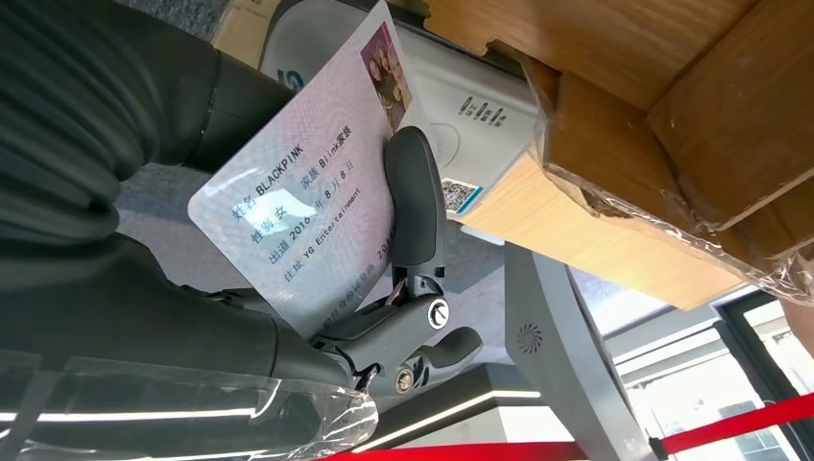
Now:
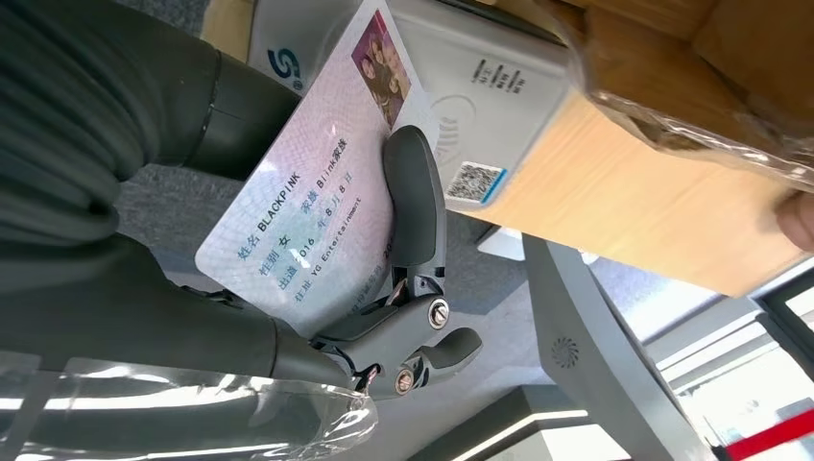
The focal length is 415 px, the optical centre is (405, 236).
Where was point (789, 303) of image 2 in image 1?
[746, 315]
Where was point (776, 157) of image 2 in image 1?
[687, 234]
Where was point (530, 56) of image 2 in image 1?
[512, 97]
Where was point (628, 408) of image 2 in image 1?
[579, 396]
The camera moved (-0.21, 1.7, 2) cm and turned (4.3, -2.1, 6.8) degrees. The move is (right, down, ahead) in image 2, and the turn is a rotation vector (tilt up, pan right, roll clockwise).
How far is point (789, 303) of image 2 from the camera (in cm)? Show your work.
In image 1: (746, 315)
Lens distortion: small
With the camera's turn undone = (746, 315) rotated by (-4.3, 2.1, -6.8) degrees = (787, 307)
Parallax in y = 307 - 303 = 4 px, too small to triangulate
Estimated depth ≈ 273.5 cm
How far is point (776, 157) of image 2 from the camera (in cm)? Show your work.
In image 1: (687, 234)
Lens distortion: small
With the camera's turn undone = (687, 234) rotated by (-4.3, 2.1, -6.8) degrees = (709, 230)
Parallax in y = 230 - 157 = 73 px
Pixels from centre = 230 - 236 = -6 px
Depth = (focal length * move down - pixels from centre * move ahead) / parallax = (415 * 1.7 - (-6) * 2) / 73 = (705.5 - (-12)) / 73 = 717.5 / 73 = 9.8 cm
